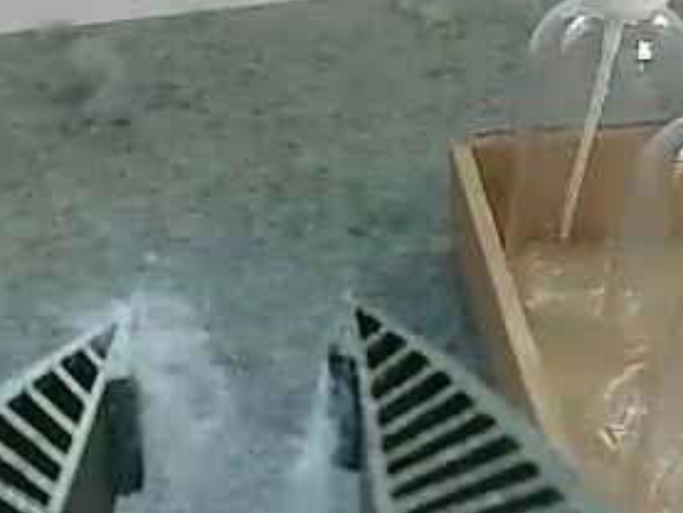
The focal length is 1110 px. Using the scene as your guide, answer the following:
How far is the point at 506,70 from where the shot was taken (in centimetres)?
43.8

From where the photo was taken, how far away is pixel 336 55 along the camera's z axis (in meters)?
0.447

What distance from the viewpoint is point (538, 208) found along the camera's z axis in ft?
1.101

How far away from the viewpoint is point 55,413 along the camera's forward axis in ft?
0.365

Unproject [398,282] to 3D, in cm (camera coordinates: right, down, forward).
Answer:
(1.7, 0.8, 35.2)

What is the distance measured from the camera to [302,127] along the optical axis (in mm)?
411

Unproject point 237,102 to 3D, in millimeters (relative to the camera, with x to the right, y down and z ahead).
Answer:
(-39, -59, 423)

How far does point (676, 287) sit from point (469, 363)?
69mm

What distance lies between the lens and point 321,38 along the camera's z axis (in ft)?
1.495

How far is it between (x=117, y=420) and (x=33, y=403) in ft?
0.041

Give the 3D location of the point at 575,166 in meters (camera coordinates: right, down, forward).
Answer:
(0.064, -0.025, 0.317)

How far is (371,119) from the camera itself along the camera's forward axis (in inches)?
16.32

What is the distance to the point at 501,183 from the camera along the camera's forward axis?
0.340 m

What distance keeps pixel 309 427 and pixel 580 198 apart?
0.103 metres

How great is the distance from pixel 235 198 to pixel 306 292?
5.1cm

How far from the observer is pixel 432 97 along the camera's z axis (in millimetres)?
425

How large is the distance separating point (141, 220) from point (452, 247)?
10.3 centimetres

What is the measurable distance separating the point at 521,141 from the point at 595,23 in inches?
1.78
